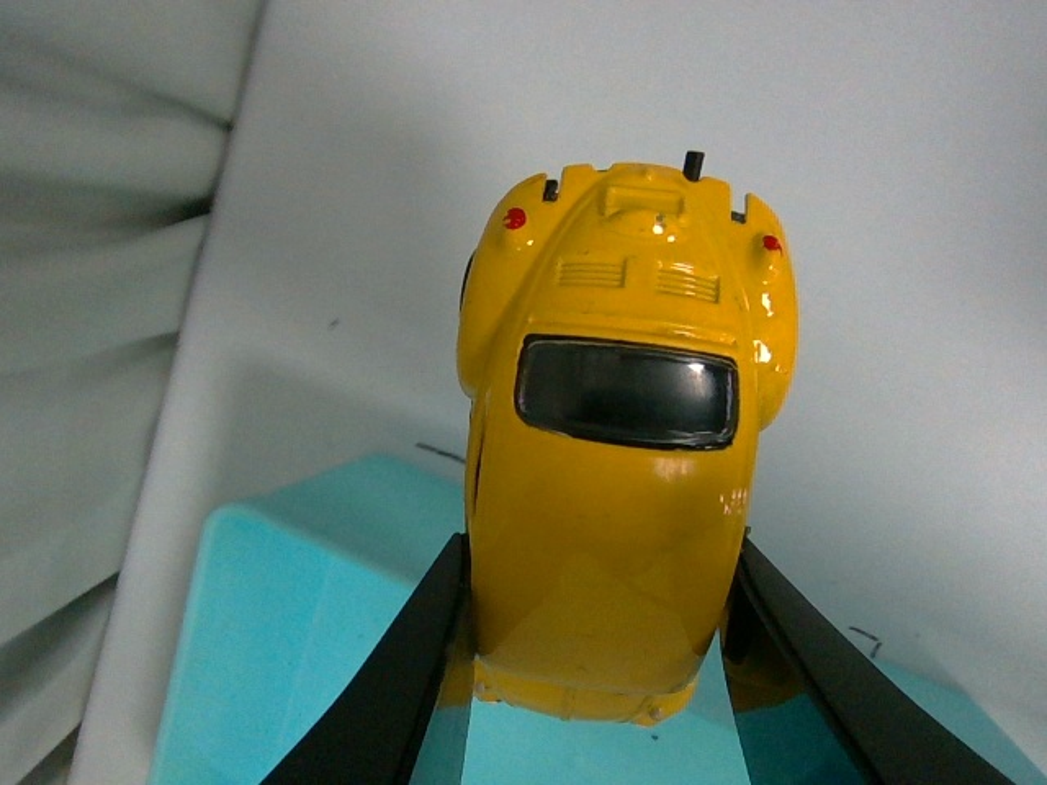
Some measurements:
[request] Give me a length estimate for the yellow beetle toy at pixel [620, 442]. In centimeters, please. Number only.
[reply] 7.7
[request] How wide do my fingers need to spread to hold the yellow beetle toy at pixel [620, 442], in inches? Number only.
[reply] 1.4
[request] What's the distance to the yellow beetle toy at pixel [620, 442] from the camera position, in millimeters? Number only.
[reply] 78
